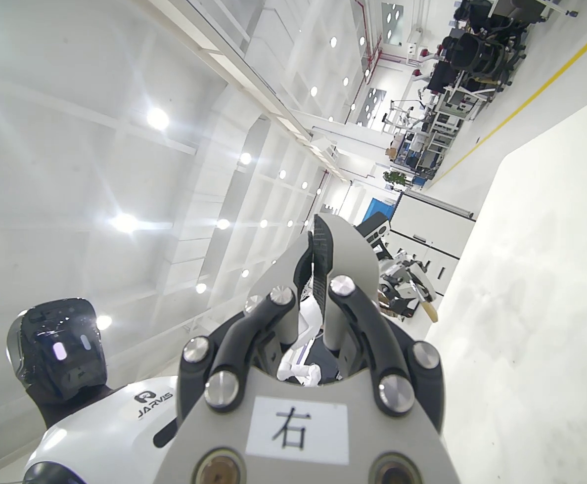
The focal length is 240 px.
| depth of the point at (257, 201) | 5.4 metres |
| range the point at (257, 201) to the point at (469, 103) | 4.6 metres |
| depth of the point at (553, 367) | 0.2 metres |
| the point at (100, 162) camera depth | 2.8 metres |
| est. distance the point at (255, 193) to the point at (283, 80) | 2.3 metres |
